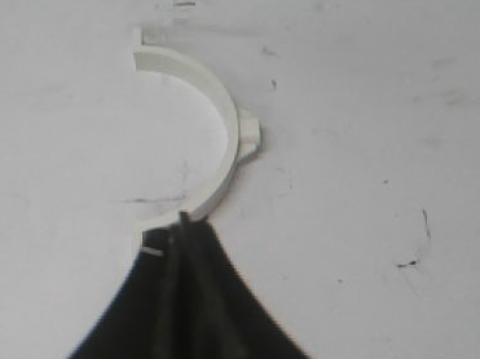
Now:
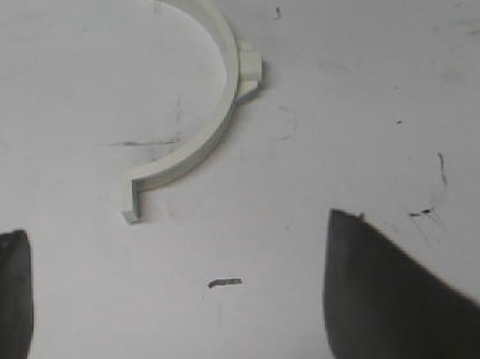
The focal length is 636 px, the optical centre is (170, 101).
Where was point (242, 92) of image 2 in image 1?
[242, 154]
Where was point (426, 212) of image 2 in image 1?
[412, 263]
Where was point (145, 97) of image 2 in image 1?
[154, 159]
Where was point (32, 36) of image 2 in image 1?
[53, 105]
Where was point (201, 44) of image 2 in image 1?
[204, 112]
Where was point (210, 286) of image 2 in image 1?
hidden
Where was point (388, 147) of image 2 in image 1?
[376, 205]
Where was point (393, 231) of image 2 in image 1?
[383, 282]
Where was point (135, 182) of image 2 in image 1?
[145, 233]
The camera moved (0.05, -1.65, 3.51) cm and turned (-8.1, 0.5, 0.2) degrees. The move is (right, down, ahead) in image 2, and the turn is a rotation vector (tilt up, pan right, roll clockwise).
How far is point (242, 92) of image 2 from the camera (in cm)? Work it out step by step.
Same point in image 1: (242, 154)
Lens distortion: small
Without the rotation = (242, 154) rotated by (8.1, -0.5, -0.2) degrees = (236, 64)
Shift in y = 64 - 92 = -28 px
Pixels from centre = 64 - 101 = -37 px
Depth = (focal length × move down - pixels from centre × move ahead) / shift = (636 × (-1.65) - (-37) × 3.51) / (-28) = (-1049.4 - (-129.87)) / (-28) = -919.53 / (-28) = 32.8 cm
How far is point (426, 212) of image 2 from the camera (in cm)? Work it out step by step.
Same point in image 1: (412, 263)
Lens distortion: small
Without the rotation = (412, 263) rotated by (8.1, -0.5, -0.2) degrees = (400, 169)
Shift in y = 169 - 212 = -43 px
Pixels from centre = 169 - 101 = 68 px
Depth = (focal length × move down - pixels from centre × move ahead) / shift = (636 × (-1.65) - 68 × 3.51) / (-43) = (-1049.4 - 238.68) / (-43) = -1288.08 / (-43) = 30.0 cm
